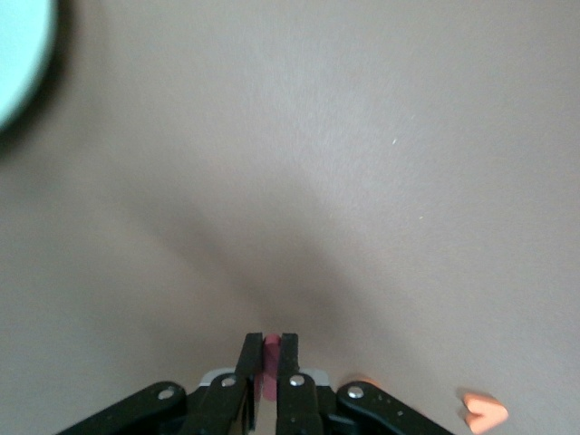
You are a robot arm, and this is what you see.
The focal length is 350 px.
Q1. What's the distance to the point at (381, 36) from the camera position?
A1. Roughly 20.4 cm.

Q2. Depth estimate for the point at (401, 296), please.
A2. It's roughly 22.0 cm from the lens.

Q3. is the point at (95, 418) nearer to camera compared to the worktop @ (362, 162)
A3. Yes

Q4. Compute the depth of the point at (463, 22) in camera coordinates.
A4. The point at (463, 22) sits about 20.1 cm away.

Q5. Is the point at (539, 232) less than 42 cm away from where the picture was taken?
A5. Yes

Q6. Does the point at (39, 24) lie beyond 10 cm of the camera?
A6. Yes

